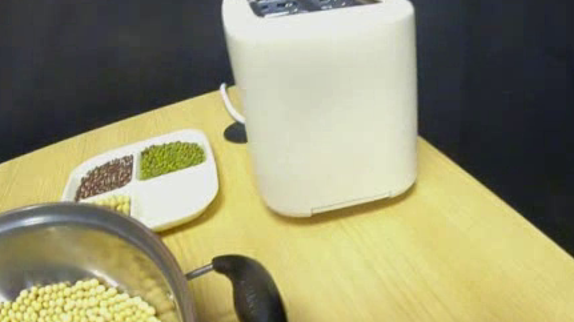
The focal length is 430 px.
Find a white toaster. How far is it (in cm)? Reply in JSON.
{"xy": [318, 28], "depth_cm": 22.3}
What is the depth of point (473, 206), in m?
0.291
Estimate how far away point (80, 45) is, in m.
0.530
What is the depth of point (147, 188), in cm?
35.5
